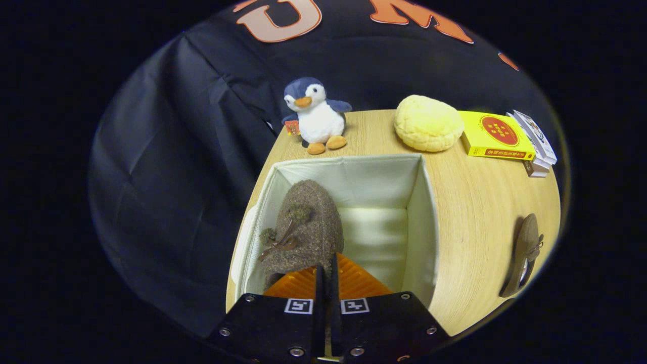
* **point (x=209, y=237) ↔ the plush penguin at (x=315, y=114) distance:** 69 cm
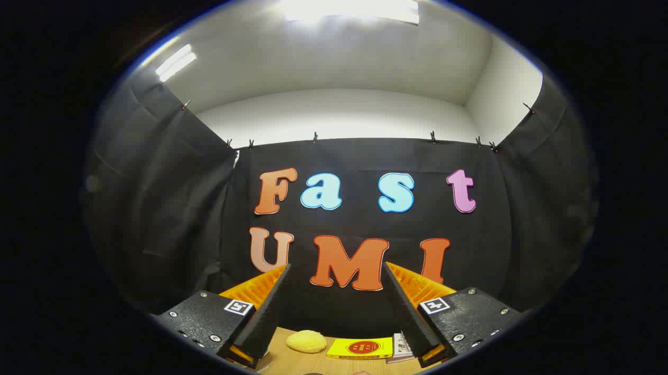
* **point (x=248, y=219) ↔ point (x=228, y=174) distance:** 52 cm
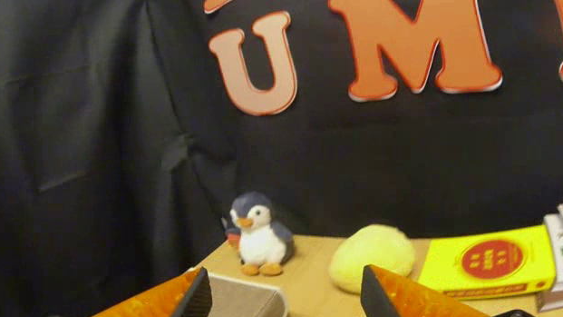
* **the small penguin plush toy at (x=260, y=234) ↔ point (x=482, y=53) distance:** 70 cm
